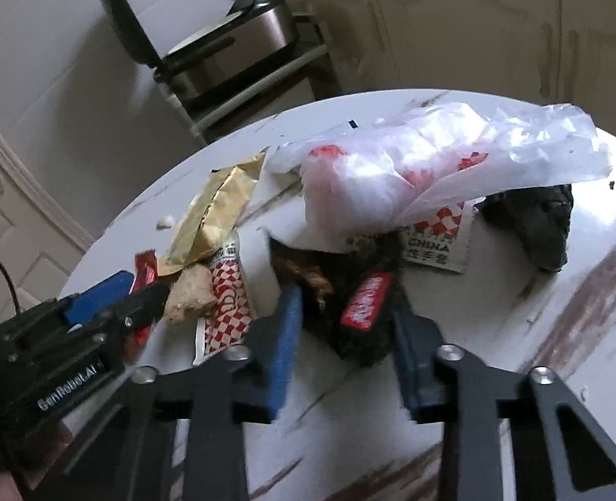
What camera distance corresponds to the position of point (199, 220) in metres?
0.18

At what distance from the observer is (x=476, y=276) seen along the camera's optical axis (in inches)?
4.61

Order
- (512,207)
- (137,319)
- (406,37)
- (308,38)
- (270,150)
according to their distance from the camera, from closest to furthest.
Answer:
(512,207) < (137,319) < (270,150) < (406,37) < (308,38)

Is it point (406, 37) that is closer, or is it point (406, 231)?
point (406, 231)

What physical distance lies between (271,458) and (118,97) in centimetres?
95.5

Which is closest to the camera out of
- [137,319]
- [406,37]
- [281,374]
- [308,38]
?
[281,374]

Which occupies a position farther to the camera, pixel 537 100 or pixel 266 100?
pixel 266 100

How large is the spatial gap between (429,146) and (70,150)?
1.01 m

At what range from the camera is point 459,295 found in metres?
0.12

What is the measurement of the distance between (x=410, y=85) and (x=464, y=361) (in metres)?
0.72

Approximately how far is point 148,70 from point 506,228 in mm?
943

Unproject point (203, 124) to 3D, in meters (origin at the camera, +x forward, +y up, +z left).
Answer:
(0.639, 0.275, 0.242)

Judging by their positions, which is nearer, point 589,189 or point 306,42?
point 589,189

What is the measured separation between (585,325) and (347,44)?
32.23 inches

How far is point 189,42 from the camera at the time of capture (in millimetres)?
556

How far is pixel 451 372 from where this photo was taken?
0.229 ft

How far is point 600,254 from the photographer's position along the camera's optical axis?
0.09m

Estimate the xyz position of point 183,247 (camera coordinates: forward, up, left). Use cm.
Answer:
(17.6, 0.0, 7.4)

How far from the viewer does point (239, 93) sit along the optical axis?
25.12 inches

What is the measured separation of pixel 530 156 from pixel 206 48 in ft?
2.20

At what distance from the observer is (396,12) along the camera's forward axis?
1.599 ft

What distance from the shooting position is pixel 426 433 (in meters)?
0.09

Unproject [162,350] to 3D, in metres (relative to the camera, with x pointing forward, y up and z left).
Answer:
(0.158, -0.058, 0.082)
